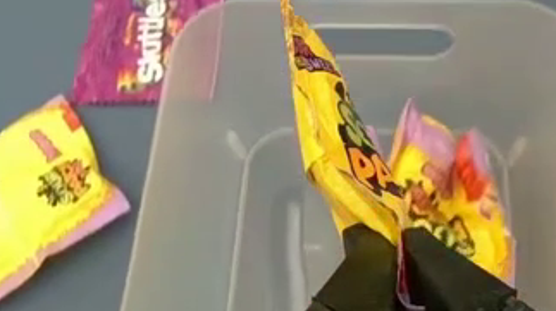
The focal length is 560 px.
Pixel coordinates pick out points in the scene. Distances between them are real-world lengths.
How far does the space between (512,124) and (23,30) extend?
0.26 metres

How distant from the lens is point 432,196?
20.5cm

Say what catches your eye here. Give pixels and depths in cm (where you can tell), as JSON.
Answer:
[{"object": "yellow packet", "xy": [333, 133], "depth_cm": 11.6}, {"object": "clear bin", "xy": [543, 55]}]

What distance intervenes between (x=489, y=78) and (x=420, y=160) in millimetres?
44

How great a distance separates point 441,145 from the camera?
8.33 inches

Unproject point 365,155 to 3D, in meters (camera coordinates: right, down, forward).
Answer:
(0.019, 0.000, 0.116)

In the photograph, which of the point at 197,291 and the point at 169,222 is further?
the point at 197,291

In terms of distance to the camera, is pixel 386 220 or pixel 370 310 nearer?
pixel 370 310

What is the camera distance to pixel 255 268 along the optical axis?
242 mm

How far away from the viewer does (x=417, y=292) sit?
0.08 metres

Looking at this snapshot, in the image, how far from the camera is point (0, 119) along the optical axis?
0.965 feet

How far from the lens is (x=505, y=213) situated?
0.23 m

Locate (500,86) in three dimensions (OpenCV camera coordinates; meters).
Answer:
(0.089, -0.027, 0.214)

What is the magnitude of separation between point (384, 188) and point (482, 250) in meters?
0.11

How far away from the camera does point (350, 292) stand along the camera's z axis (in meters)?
0.07

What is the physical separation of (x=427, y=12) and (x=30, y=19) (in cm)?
22.6

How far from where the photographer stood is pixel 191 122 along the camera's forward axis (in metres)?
0.21

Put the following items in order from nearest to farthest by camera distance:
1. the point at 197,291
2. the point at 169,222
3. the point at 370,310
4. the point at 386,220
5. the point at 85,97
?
the point at 370,310
the point at 386,220
the point at 169,222
the point at 197,291
the point at 85,97
